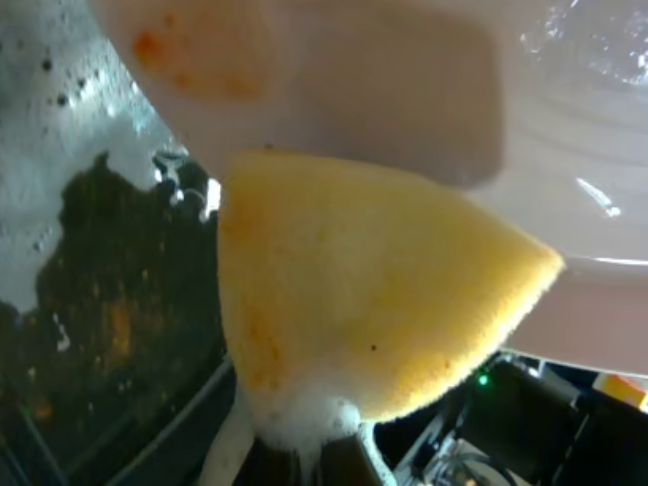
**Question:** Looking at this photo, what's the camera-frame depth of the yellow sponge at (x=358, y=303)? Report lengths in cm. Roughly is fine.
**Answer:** Looking through the camera, the yellow sponge at (x=358, y=303) is about 8 centimeters away.

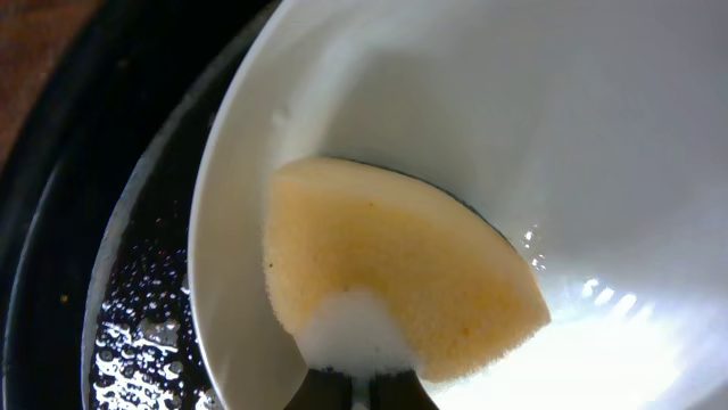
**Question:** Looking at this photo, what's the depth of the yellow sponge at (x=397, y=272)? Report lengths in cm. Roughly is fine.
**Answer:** Looking through the camera, the yellow sponge at (x=397, y=272) is about 10 centimeters away.

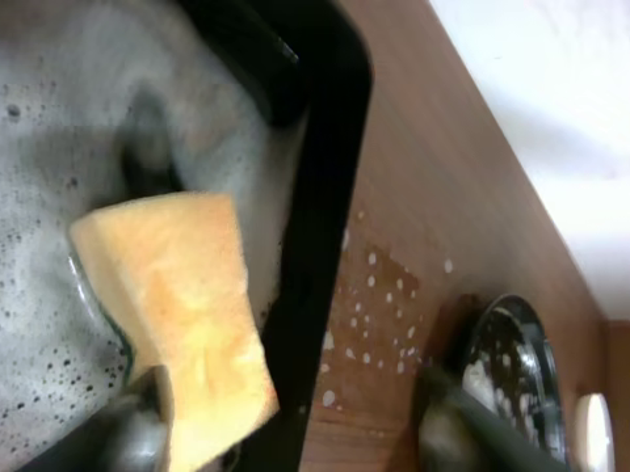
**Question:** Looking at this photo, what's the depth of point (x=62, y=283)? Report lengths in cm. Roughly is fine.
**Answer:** Looking through the camera, point (x=62, y=283) is about 14 centimeters away.

